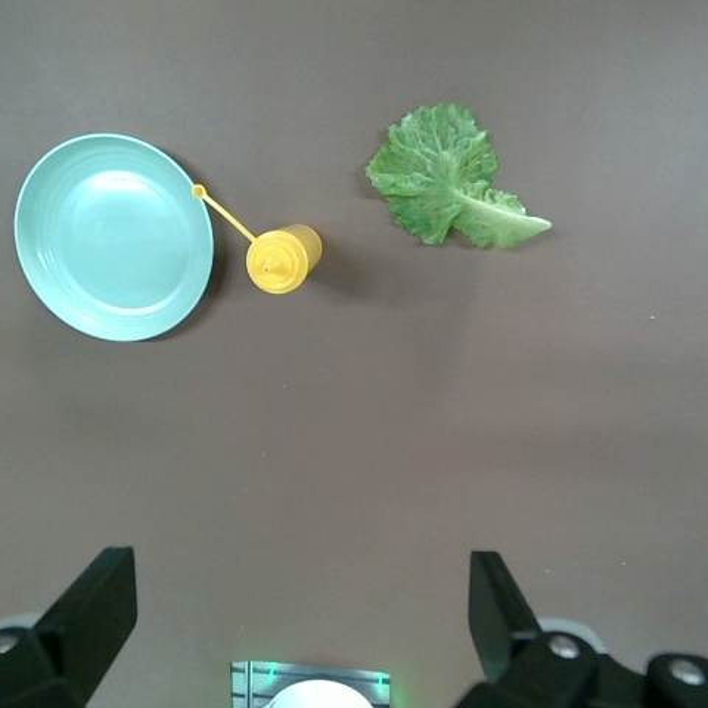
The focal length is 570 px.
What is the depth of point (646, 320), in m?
0.57
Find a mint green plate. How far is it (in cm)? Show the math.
Pixel: (114, 244)
Opposite edges: (114, 134), (114, 339)
Size in pixels = 339 - 134 = 205 px
True size ~ 19.8 cm
Distance from the camera = focal length * true size / size in pixels = 570 * 19.8 / 205 = 55.1 cm
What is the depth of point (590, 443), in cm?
60.3
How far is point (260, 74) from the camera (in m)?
0.53
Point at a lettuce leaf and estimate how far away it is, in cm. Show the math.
Pixel: (432, 168)
Opposite edges: (401, 120), (489, 246)
Size in pixels = sqrt((489 - 401)**2 + (246 - 120)**2) = 154 px
True size ~ 14.3 cm
Distance from the camera = focal length * true size / size in pixels = 570 * 14.3 / 154 = 52.9 cm
